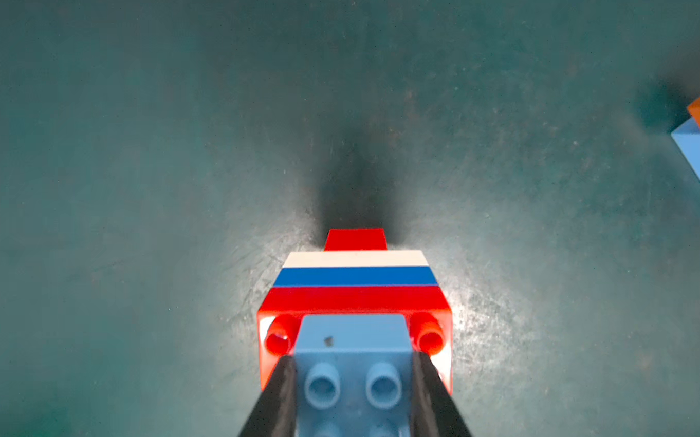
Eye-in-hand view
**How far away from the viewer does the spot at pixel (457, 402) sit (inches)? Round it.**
Around 9 in

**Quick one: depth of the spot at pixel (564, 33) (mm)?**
Around 177 mm

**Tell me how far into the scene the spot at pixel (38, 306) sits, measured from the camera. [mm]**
Around 223 mm

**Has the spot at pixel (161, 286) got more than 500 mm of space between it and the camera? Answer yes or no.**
No

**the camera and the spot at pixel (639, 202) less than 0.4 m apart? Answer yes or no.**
Yes

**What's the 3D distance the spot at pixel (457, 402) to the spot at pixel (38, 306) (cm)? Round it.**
Around 27 cm

